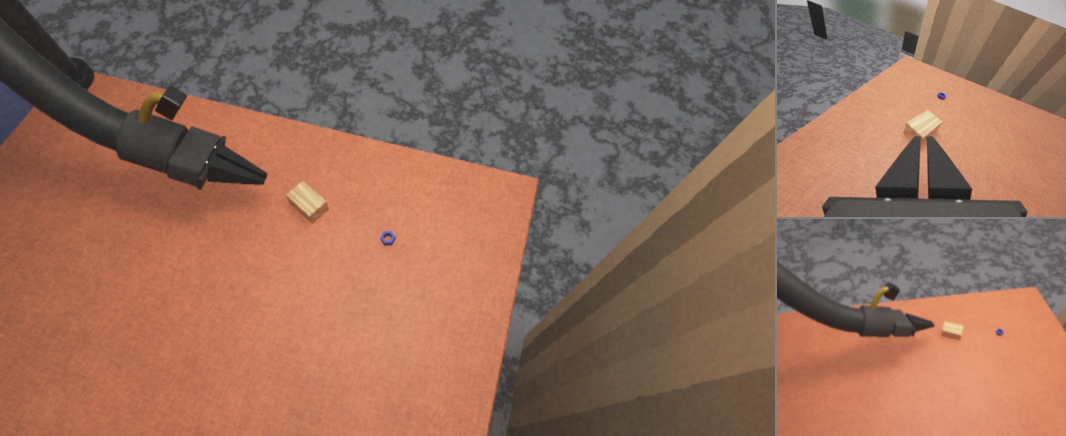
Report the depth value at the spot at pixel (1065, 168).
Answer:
10.1 inches
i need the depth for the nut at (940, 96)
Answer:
12.3 inches
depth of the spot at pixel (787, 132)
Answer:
39.6 inches
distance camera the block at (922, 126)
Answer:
7.6 inches
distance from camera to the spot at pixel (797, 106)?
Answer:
47.2 inches
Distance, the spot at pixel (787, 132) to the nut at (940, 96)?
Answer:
52.7 inches
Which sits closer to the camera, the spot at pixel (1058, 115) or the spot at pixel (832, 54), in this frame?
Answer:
the spot at pixel (1058, 115)
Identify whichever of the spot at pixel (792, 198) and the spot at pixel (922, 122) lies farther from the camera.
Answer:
the spot at pixel (922, 122)
